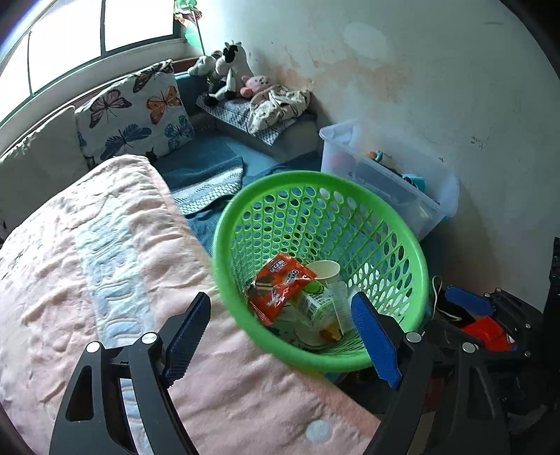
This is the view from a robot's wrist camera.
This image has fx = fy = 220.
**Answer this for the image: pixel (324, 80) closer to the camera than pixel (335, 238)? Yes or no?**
No.

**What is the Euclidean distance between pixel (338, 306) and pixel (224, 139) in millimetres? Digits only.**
1008

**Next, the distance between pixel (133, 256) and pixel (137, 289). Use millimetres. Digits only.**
46

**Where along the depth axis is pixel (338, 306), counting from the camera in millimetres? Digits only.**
309

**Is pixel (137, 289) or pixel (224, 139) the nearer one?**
pixel (137, 289)

